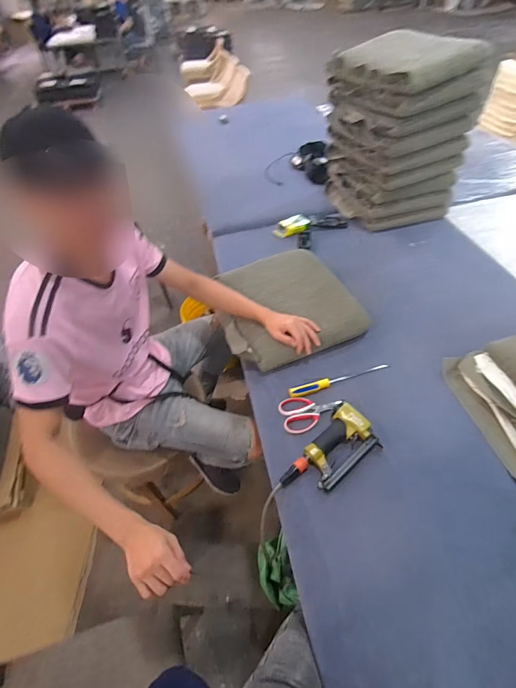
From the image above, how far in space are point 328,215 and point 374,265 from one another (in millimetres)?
433

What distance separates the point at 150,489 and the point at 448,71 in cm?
182.8

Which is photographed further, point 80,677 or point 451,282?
point 451,282

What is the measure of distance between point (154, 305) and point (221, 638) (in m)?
1.88

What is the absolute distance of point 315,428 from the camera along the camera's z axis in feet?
2.92

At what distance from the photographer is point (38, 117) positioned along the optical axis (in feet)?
1.93

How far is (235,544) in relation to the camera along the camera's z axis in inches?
58.57

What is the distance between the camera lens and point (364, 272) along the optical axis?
4.222 ft

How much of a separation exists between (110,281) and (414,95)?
3.805 feet

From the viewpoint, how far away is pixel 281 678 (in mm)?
555

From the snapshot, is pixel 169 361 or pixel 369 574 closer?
pixel 369 574

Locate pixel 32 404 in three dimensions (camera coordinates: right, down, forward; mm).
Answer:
(-463, 124, 705)

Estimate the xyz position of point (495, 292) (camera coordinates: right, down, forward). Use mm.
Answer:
(779, -169, 1125)

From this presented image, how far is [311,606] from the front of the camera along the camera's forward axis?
65.9 cm

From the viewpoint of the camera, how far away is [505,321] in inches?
40.77

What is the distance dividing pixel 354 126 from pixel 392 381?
1.04 metres

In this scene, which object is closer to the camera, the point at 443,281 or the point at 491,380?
the point at 491,380

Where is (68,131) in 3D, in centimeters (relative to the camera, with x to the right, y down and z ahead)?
(-34.7, -38.8, 62.8)

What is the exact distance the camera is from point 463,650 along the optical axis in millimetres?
606

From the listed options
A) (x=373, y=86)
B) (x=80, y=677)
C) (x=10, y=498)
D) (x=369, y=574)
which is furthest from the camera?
(x=10, y=498)

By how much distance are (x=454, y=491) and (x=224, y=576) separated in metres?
1.03

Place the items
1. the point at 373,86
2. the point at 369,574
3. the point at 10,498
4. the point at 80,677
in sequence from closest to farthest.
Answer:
the point at 369,574 → the point at 80,677 → the point at 373,86 → the point at 10,498

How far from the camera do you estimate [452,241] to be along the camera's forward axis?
134.8cm
